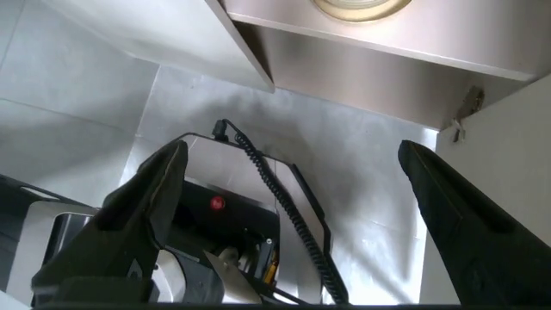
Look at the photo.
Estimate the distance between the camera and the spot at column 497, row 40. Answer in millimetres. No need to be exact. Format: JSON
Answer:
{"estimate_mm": 316}
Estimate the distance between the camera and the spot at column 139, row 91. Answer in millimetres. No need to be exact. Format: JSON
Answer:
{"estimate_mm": 871}
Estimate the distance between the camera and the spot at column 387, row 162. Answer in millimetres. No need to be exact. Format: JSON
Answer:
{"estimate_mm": 715}
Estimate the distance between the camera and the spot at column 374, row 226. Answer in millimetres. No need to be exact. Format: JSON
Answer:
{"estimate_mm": 706}
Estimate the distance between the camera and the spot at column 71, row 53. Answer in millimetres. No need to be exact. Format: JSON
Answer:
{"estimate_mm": 654}
